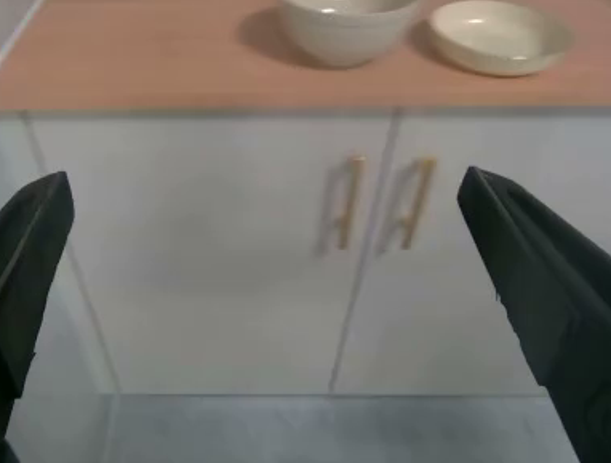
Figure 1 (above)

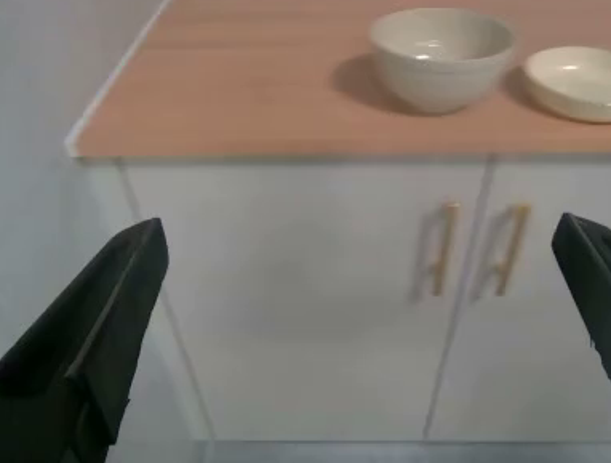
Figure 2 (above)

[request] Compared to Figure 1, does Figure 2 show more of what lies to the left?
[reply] yes
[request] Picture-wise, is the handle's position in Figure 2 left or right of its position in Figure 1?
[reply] right
